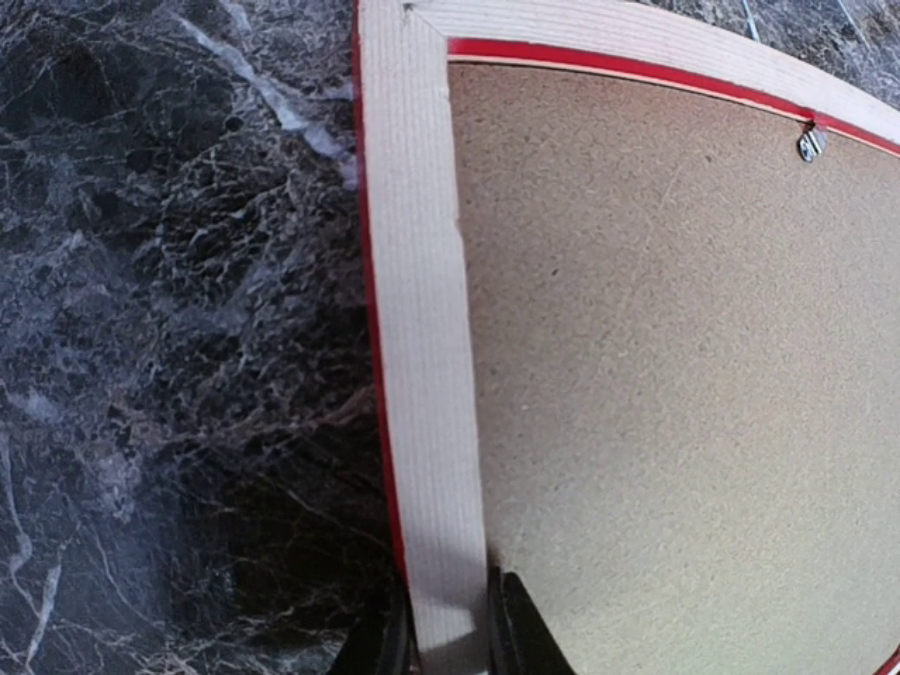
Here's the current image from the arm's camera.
In which direction and by how much should the end effector translate sideways to align with the small metal clip near (x=813, y=141) (inches)?

Right by 4.9 inches.

How far ahead of the fingertips, along the gripper's axis, is the small metal clip near (x=813, y=141) (inches)?

2.9 inches.

